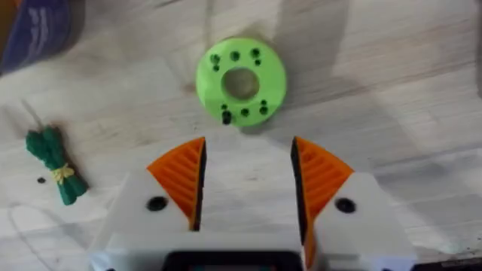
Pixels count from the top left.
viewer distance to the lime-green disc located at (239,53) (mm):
260
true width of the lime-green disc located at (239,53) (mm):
87
